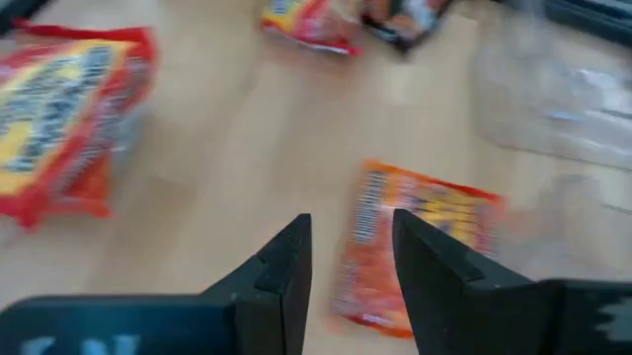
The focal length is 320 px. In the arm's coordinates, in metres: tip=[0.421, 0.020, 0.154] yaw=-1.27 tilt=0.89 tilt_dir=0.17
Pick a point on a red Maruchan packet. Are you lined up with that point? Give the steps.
Red Maruchan packet: pixel (457, 207)
Spot straight below the gripper: (299, 303)
Offset right in the image: about 0.109 m
Offset up in the image: about 0.060 m
Image right, in the arm's axes = (cos(yaw), sin(yaw)) = (cos(-1.27), sin(-1.27)) = (0.296, -0.955)
Image up, in the arm's axes = (-sin(yaw), cos(yaw)) = (0.955, 0.296)
Move = offset right * image right + offset up * image up = 0.109 * (0.296, -0.955) + 0.060 * (0.955, 0.296) = (0.090, -0.086) m
Target = tip + move = (0.421, 0.020) + (0.090, -0.086) = (0.511, -0.066) m
Length of the move = sqrt(0.090^2 + (-0.086)^2) = 0.124 m
Lined up (within 0.02 m)? 0.124 >= 0.02, so no
